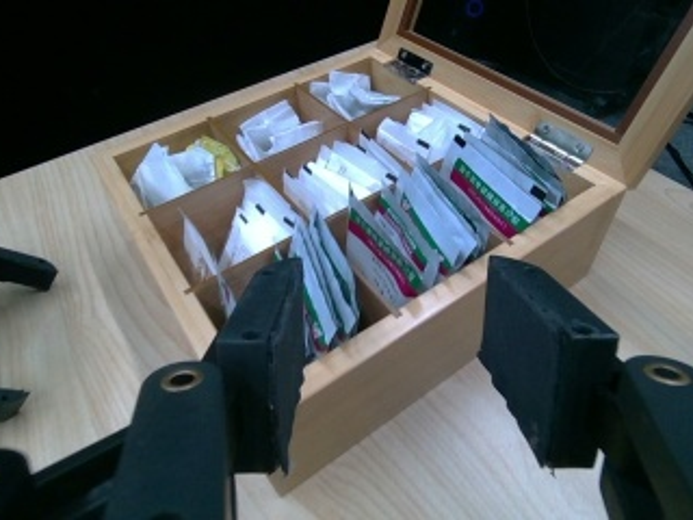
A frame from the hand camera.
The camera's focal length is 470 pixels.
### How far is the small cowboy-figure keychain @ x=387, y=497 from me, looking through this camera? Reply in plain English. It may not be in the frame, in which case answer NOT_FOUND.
NOT_FOUND

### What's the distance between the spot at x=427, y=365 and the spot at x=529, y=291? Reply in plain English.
distance from the spot at x=427, y=365 to the spot at x=529, y=291 is roughly 6.2 in

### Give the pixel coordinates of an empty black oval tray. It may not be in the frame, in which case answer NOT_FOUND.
NOT_FOUND

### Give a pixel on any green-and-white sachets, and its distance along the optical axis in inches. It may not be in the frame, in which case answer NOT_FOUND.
x=403, y=222, 9.2 in

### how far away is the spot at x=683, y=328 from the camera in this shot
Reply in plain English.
The estimated depth of the spot at x=683, y=328 from the camera is 10.7 in.

